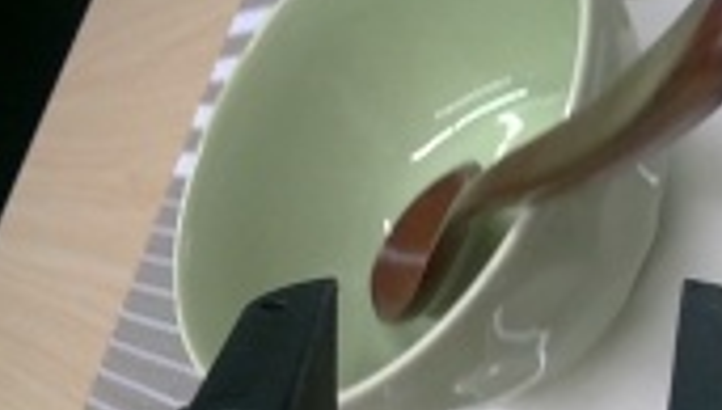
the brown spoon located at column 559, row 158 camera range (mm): 133
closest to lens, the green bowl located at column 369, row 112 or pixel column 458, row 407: pixel column 458, row 407
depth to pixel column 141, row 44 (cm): 50
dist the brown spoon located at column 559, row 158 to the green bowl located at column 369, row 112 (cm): 12
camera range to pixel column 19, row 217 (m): 0.55
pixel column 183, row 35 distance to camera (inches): 18
